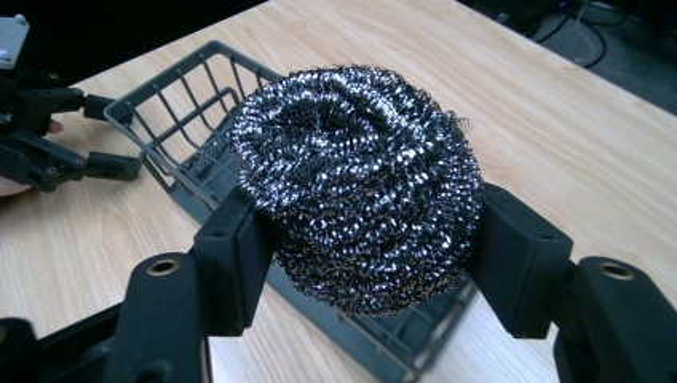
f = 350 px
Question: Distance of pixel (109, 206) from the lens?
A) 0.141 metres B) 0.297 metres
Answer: B)

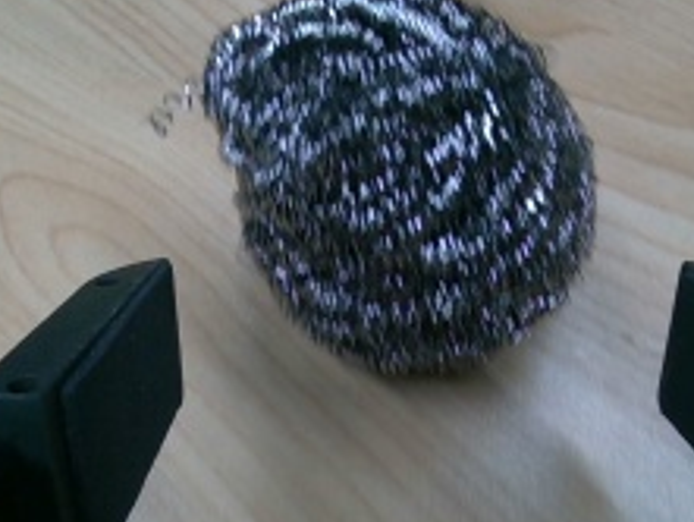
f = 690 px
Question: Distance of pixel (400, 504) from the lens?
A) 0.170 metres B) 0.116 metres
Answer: B)

